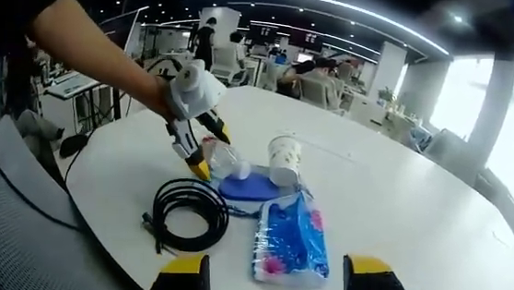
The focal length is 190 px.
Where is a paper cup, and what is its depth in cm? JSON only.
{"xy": [284, 149], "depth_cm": 37.4}
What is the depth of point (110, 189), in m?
0.259
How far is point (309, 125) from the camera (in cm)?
78.5
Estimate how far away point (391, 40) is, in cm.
367.3
